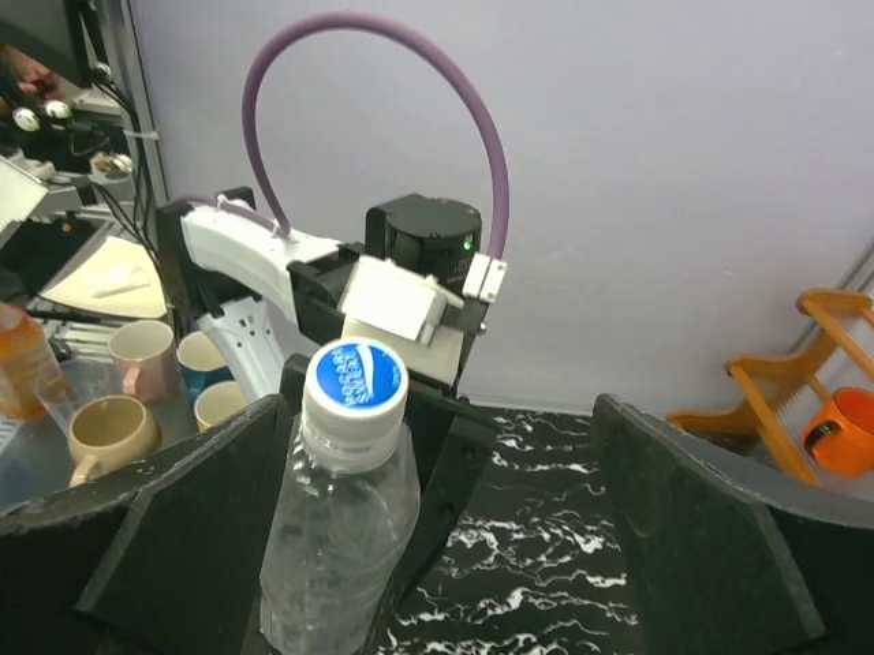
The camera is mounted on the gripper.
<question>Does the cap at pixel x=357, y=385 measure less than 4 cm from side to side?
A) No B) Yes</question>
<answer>B</answer>
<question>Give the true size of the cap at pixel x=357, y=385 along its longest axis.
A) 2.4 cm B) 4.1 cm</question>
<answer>B</answer>
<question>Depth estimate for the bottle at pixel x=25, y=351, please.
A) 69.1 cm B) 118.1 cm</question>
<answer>A</answer>
